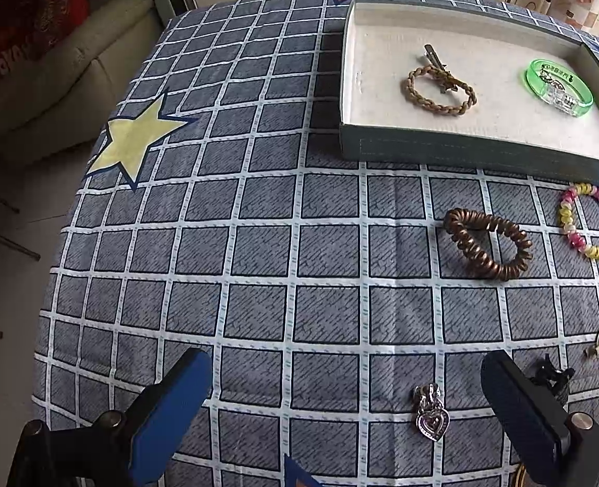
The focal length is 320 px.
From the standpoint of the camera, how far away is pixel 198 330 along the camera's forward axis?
0.187 meters

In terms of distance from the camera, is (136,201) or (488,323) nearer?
(488,323)

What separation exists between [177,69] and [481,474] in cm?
44.9

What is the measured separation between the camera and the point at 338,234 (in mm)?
197

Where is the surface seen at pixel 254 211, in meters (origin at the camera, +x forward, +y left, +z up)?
(0.213, 0.030, 0.021)

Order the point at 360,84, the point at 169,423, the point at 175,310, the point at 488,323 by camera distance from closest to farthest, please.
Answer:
1. the point at 169,423
2. the point at 488,323
3. the point at 175,310
4. the point at 360,84

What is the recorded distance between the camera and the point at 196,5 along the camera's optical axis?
2.778 ft

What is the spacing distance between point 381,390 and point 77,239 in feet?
0.885

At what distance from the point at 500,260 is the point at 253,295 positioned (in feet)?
0.504

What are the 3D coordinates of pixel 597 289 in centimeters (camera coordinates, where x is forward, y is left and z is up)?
(14.8, -20.1, -2.9)

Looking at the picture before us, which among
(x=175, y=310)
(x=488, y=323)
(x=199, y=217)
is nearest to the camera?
(x=488, y=323)

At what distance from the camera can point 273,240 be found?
0.203 m

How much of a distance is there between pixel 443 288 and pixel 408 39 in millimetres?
258

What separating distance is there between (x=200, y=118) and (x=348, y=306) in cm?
20.8

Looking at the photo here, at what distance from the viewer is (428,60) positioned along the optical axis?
250 mm

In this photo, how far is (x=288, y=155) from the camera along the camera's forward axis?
22.9 cm

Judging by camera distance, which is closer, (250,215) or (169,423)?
(169,423)

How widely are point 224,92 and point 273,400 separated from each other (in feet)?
0.852

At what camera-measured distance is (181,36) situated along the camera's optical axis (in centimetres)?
35.1

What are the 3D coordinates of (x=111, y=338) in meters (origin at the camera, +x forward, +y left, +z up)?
(0.195, 0.137, -0.065)

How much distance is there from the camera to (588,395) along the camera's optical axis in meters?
0.123

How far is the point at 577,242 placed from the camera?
0.158 meters
